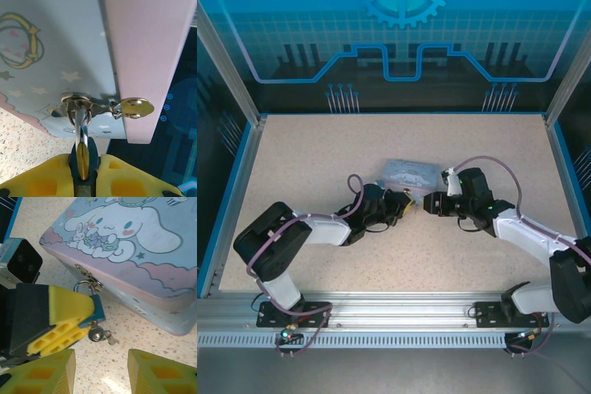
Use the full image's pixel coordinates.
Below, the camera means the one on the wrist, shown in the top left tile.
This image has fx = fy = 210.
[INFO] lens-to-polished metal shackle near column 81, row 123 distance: 7.4 centimetres.
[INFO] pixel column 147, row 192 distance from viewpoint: 6.7 centimetres.
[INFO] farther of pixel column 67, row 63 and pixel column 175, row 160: Pixel column 175, row 160.
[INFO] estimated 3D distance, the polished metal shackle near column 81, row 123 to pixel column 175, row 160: 63.3 centimetres.
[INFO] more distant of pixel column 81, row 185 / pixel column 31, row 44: Pixel column 81, row 185.
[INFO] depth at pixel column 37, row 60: 5.5 centimetres.
